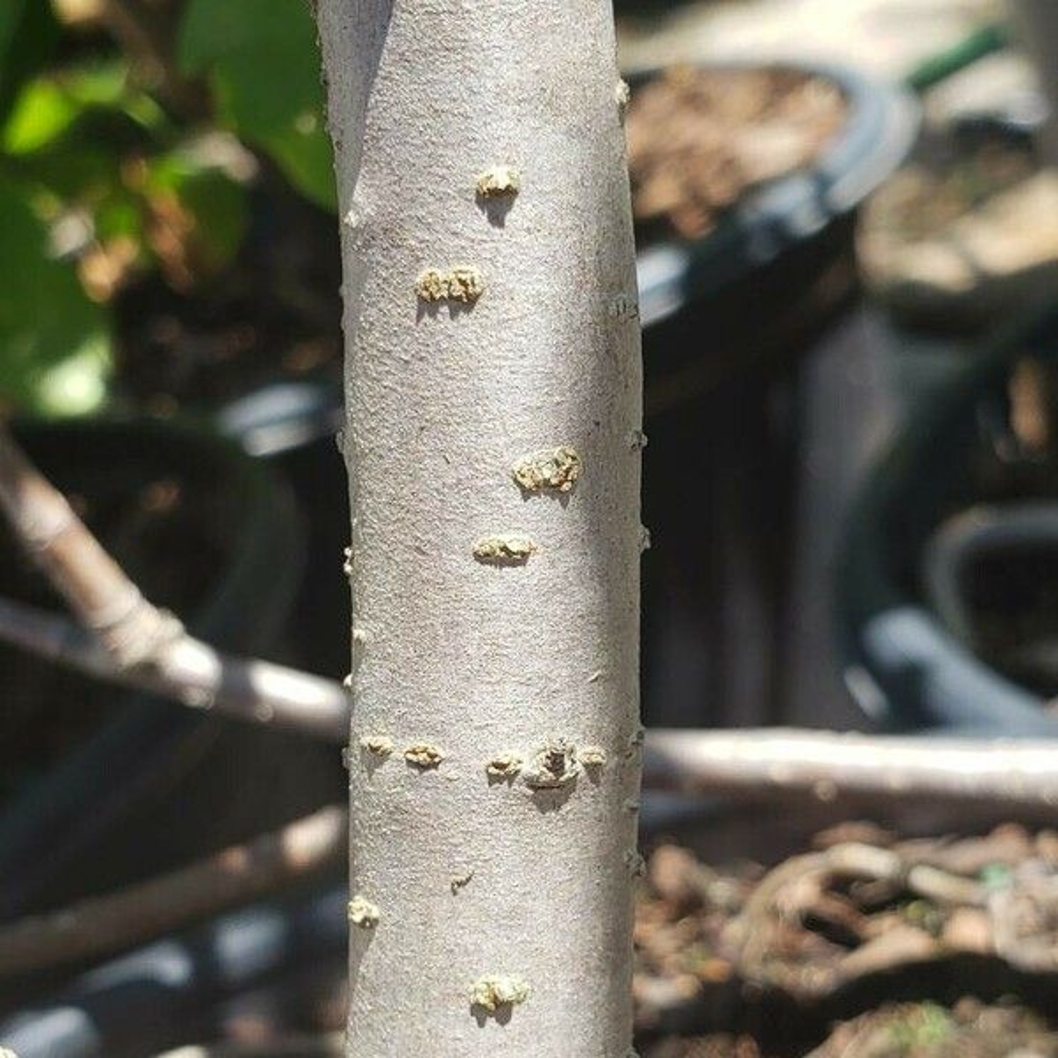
**Question:** How much extra distance from the camera does pixel (x=953, y=284) have compared with pixel (x=997, y=484), in m? A rough figure will do. Leave out the unit.
**Answer:** 0.45

**Question:** What's the depth of the black plastic pot at (x=745, y=411) in this frame, in m? A rough figure will do. Leave out the unit.
**Answer:** 1.08

**Question:** So how far away from us is pixel (x=374, y=896) in this picture, in m? A rough figure will do. Leave out the unit.
**Answer:** 0.62

**Question:** Please tell me the depth of pixel (x=626, y=642) as seen from the camera. In m, please. A rough figure will do. Leave out the unit.
**Answer:** 0.61

**Question:** Could you tell me how far apart pixel (x=626, y=642) and the black plastic pot at (x=745, y=411) really are, in m? A rough figure will do. Leave out the unit.
**Answer:** 0.49

